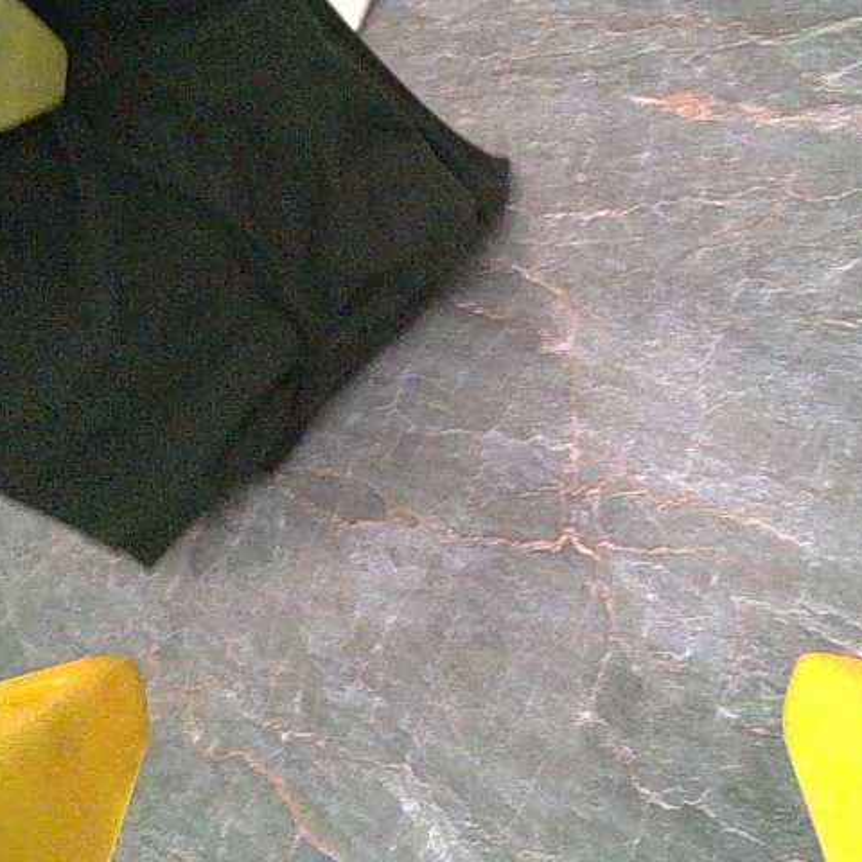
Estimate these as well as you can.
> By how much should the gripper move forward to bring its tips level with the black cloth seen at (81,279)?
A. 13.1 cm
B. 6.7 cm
A
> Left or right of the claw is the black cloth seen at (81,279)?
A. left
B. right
A
